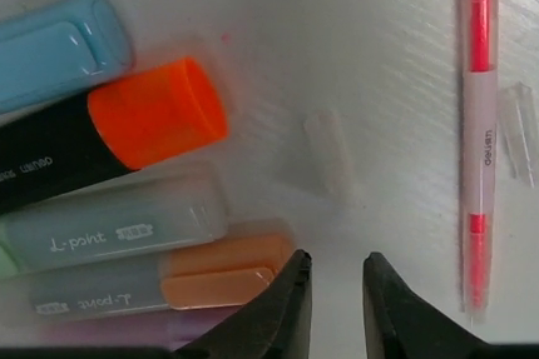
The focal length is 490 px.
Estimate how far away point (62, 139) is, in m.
0.144
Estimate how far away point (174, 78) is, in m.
0.136
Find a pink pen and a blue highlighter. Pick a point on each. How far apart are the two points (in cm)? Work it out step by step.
Pink pen: pixel (480, 0), depth ≈ 13.1 cm
Blue highlighter: pixel (45, 54), depth ≈ 13.0 cm
Gap across the image ≈ 11.7 cm
Depth gap = 13.1 - 13.0 = 0.1 cm
Total distance = √(gap across the image² + depth gap²) = √(11.7² + 0.1²) = 11.7 cm
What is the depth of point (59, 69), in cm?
13.2
